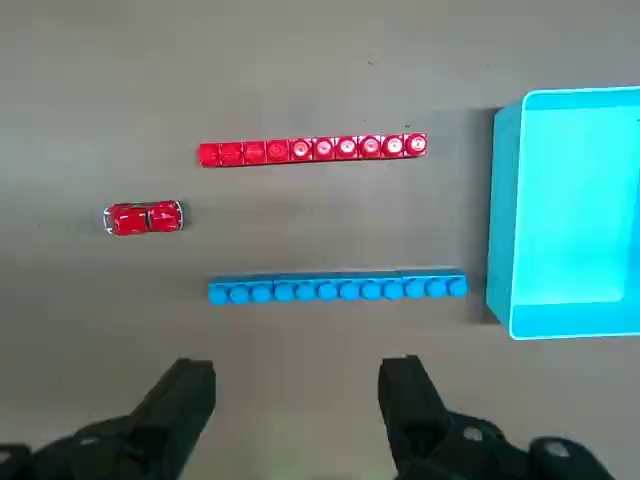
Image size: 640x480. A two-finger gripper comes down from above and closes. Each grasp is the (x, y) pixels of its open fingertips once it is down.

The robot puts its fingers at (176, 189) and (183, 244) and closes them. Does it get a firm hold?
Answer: No

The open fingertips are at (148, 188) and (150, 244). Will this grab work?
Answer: Yes

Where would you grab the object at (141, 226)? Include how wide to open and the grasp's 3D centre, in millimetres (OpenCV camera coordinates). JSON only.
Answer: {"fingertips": [[142, 197], [148, 238]], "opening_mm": 61, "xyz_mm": [-263, -39, 572]}

